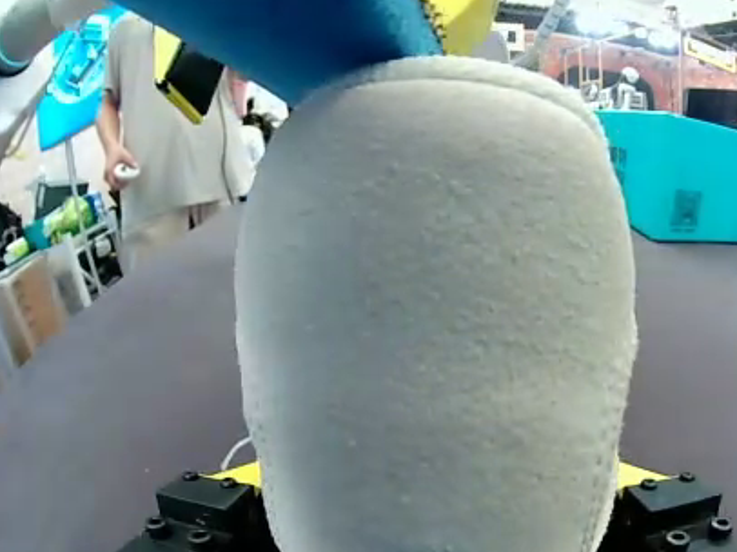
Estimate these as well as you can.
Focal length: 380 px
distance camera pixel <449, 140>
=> Along the camera's viewing axis, pixel <449, 140> is 4.7 centimeters out.
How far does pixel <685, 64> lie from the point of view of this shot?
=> In this image, the depth of pixel <685, 64> is roughly 358.0 centimeters.
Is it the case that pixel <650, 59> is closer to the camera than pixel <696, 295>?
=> No
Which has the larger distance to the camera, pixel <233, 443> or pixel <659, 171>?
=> Ranking pixel <233, 443> and pixel <659, 171> by depth, the farther comes out as pixel <659, 171>.
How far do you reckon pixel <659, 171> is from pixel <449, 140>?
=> Measured in 3D, the distance from pixel <659, 171> to pixel <449, 140> is 39.0 centimeters.
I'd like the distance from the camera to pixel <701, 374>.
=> Pixel <701, 374> appears at a camera distance of 13.9 centimeters.
